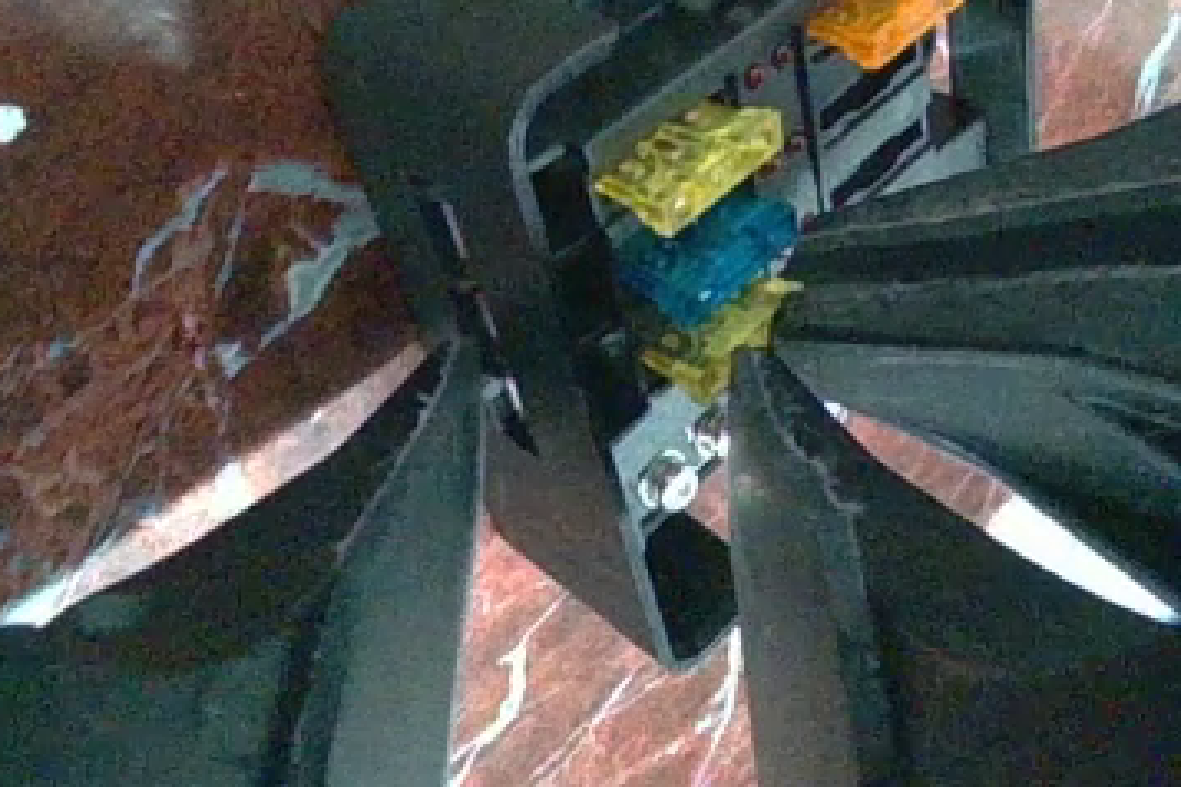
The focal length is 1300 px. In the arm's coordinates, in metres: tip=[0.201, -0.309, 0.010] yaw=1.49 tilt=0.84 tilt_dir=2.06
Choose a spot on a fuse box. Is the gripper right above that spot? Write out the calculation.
Fuse box: pixel (755, 24)
Going straight down, the gripper lands at: (555, 357)
Gap right in the picture ≈ 0.020 m
Gap up in the picture ≈ 0.038 m
Picture right, in the arm's axes = (cos(yaw), sin(yaw)) = (cos(1.49), sin(1.49)) = (0.081, 0.997)
Picture up, in the arm's axes = (-sin(yaw), cos(yaw)) = (-0.997, 0.081)
Move = gap right * picture right + gap up * picture up = 0.020 * (0.081, 0.997) + 0.038 * (-0.997, 0.081) = (-0.036, 0.023) m
New position = tip + move = (0.201, -0.309) + (-0.036, 0.023) = (0.165, -0.286) m
Distance to move = sqrt((-0.036)^2 + 0.023^2) = 0.043 m
Lined up (within 0.02 m)? 0.043 >= 0.02, so no
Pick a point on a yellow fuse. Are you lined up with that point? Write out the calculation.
Yellow fuse: pixel (696, 157)
Going straight down, the gripper lands at: (555, 357)
Gap right in the picture ≈ 0.007 m
Gap up in the picture ≈ 0.028 m
Picture right, in the arm's axes = (cos(yaw), sin(yaw)) = (cos(1.49), sin(1.49)) = (0.081, 0.997)
Picture up, in the arm's axes = (-sin(yaw), cos(yaw)) = (-0.997, 0.081)
Move = gap right * picture right + gap up * picture up = 0.007 * (0.081, 0.997) + 0.028 * (-0.997, 0.081) = (-0.027, 0.009) m
New position = tip + move = (0.201, -0.309) + (-0.027, 0.009) = (0.174, -0.300) m
Distance to move = sqrt((-0.027)^2 + 0.009^2) = 0.028 m
Lined up (within 0.02 m)? 0.028 >= 0.02, so no
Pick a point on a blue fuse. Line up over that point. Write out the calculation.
Blue fuse: pixel (689, 272)
Going straight down, the gripper lands at: (555, 357)
Gap right in the picture ≈ 0.006 m
Gap up in the picture ≈ 0.015 m
Picture right, in the arm's axes = (cos(yaw), sin(yaw)) = (cos(1.49), sin(1.49)) = (0.081, 0.997)
Picture up, in the arm's axes = (-sin(yaw), cos(yaw)) = (-0.997, 0.081)
Move = gap right * picture right + gap up * picture up = 0.006 * (0.081, 0.997) + 0.015 * (-0.997, 0.081) = (-0.014, 0.007) m
New position = tip + move = (0.201, -0.309) + (-0.014, 0.007) = (0.187, -0.302) m
Distance to move = sqrt((-0.014)^2 + 0.007^2) = 0.016 m
Lined up before moving (within 0.02 m)? 0.016 < 0.02, so yes
